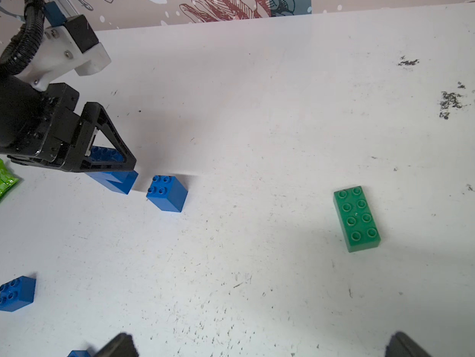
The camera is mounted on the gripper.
(1) If the small blue brick at [15, 291] should be pushed toward the green oblong studded brick at [360, 229], do the fingers go on its right or left side in the camera image?
1) left
2) right
Solution: 1) left
(2) If the picture were mirrored horizontally, on which side of the green oblong studded brick at [360, 229] would the small blue brick at [15, 291] show up, left or right?
1) left
2) right
Solution: 2) right
(3) In top-left-origin pixel coordinates, would checking whether the y of the green oblong studded brick at [360, 229] is below the y of the small blue brick at [15, 291] numerically return true?
1) no
2) yes
Solution: 2) yes
